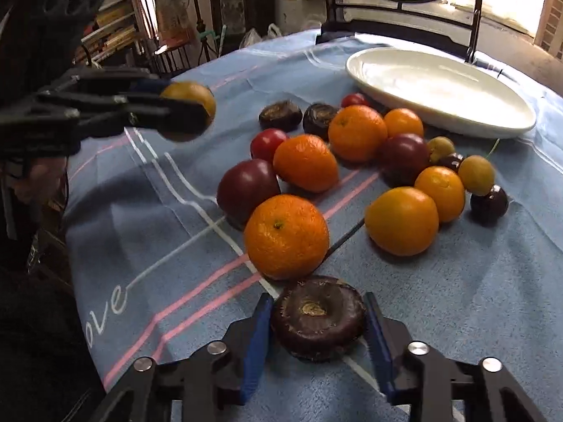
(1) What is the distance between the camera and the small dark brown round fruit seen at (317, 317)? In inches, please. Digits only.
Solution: 4.2
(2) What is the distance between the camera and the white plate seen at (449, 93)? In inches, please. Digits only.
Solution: 10.9
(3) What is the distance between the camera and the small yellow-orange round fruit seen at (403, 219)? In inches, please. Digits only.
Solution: 4.8
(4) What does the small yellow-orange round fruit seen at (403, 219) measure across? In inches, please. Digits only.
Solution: 1.5
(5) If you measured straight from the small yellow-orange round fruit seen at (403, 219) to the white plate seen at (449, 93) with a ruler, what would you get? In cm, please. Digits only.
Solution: 27.7
